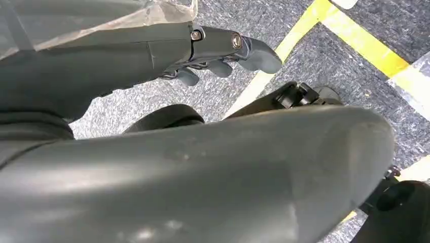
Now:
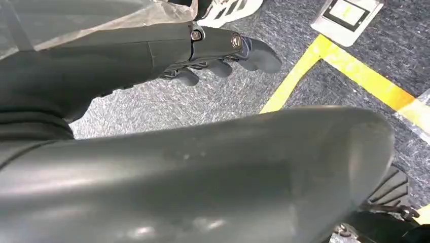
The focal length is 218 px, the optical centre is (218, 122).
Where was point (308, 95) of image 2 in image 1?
[303, 61]
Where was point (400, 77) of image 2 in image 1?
[397, 42]
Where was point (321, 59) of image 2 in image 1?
[319, 23]
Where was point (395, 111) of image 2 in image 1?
[388, 77]
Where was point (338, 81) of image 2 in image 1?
[335, 46]
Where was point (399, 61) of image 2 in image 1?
[398, 25]
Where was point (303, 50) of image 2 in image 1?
[301, 12]
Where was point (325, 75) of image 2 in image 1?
[322, 40]
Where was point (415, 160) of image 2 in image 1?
[401, 126]
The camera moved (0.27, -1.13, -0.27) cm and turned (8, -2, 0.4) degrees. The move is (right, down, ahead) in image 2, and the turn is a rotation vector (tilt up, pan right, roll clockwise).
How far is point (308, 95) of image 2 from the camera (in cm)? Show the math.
Match in image 1: (303, 61)
Lens distortion: small
Corrected for the turn = (303, 61) rotated by (-8, 2, -0.4) degrees = (309, 92)
Parallax in y = 92 - 95 = -3 px, too small to triangulate
Depth ≈ 58.5 cm
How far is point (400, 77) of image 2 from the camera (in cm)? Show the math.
Match in image 1: (397, 42)
Lens distortion: small
Corrected for the turn = (397, 42) rotated by (-8, 2, -0.4) degrees = (402, 72)
Parallax in y = 72 - 77 = -5 px, too small to triangulate
Depth ≈ 48.4 cm
